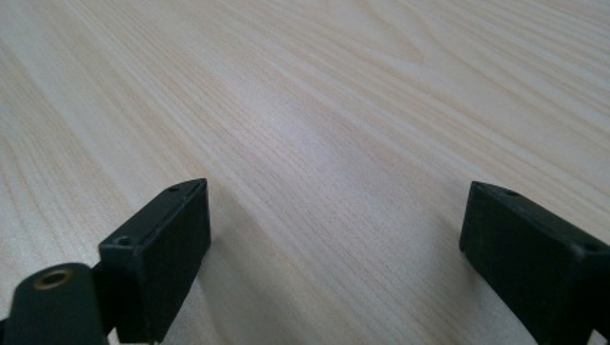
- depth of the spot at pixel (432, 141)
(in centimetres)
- Close to 12.2 centimetres.
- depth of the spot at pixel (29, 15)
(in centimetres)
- Close to 16.1 centimetres.
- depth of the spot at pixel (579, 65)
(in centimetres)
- Close to 14.2 centimetres.
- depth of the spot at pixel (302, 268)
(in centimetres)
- Close to 9.9 centimetres.
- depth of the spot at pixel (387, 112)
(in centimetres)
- Close to 12.9 centimetres.
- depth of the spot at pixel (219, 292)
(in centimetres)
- Close to 9.6 centimetres.
